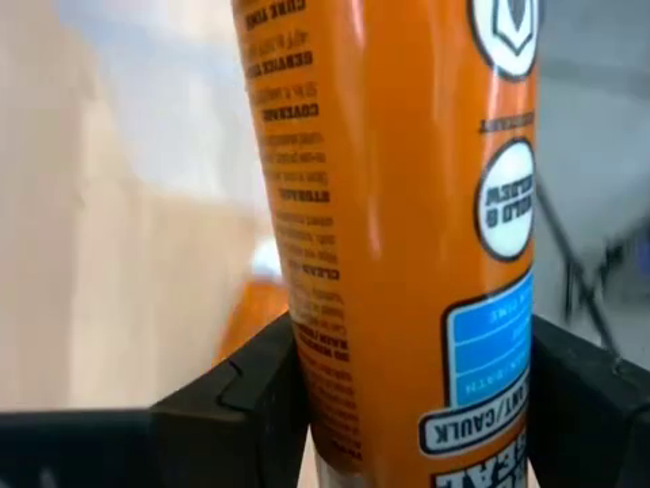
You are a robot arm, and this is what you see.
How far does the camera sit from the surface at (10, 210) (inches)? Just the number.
12.0
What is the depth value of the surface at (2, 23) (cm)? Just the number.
37.1
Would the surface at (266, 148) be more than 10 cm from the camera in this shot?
no
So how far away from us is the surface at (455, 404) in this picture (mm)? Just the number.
65
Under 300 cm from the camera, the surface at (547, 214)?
yes
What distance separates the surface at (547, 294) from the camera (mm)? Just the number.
1461
